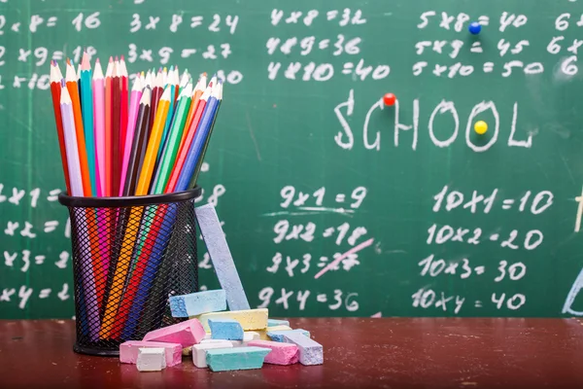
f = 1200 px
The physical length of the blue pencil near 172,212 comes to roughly 176mm.
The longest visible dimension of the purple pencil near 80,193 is 165mm.
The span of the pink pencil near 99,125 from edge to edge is 6mm.
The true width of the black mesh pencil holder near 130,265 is 86mm.
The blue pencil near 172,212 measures 8mm across.
